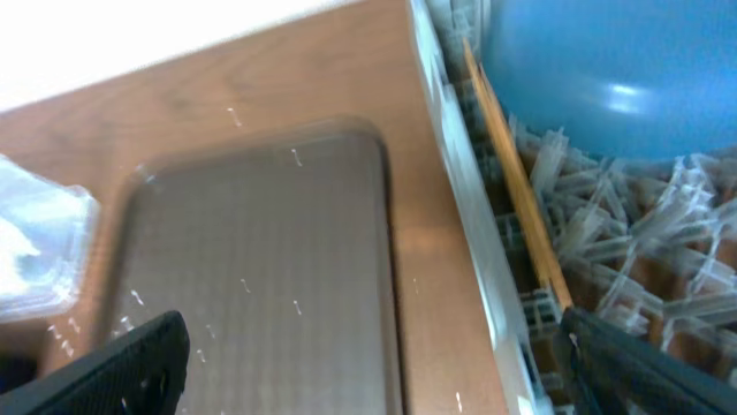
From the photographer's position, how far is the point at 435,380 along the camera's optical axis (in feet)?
0.91

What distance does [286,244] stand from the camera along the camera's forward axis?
0.35 metres

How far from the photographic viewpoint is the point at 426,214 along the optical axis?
1.071 feet

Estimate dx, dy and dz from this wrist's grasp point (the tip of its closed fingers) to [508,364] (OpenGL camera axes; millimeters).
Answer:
(94, -69, -148)

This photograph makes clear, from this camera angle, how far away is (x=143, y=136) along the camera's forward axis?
0.46m

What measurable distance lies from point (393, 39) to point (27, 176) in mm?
411

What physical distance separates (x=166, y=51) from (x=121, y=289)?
0.33 metres

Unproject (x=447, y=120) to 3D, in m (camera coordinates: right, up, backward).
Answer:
(0.053, 0.056, -0.243)

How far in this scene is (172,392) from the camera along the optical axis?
9.0 cm

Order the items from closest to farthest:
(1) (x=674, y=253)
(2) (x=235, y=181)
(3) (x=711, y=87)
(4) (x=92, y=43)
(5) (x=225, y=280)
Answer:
(3) (x=711, y=87), (1) (x=674, y=253), (5) (x=225, y=280), (2) (x=235, y=181), (4) (x=92, y=43)

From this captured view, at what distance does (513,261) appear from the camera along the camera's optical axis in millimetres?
282

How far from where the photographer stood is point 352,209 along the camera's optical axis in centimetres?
34.5

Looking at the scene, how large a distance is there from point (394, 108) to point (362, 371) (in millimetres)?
244

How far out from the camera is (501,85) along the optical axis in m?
0.27

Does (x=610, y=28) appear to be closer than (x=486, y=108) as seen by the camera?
Yes

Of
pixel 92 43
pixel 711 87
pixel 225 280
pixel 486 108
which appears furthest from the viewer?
pixel 92 43

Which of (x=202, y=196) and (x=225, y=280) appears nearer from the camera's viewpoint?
(x=225, y=280)

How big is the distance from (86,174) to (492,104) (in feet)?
1.57

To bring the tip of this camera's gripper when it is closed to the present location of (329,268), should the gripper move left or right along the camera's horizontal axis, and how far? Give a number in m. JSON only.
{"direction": "left", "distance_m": 0.031}

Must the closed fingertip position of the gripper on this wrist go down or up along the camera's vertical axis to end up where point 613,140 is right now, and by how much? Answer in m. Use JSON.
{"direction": "up", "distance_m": 0.076}

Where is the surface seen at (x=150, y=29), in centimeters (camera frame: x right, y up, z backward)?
(-28.6, 23.5, -49.2)

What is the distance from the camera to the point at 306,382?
298 mm

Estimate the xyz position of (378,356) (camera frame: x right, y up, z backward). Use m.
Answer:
(0.010, -0.118, -0.292)

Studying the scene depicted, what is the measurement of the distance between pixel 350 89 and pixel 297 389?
0.959 feet

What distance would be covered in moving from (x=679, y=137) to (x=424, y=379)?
0.751ft

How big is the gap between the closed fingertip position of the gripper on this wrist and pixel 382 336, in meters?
0.21
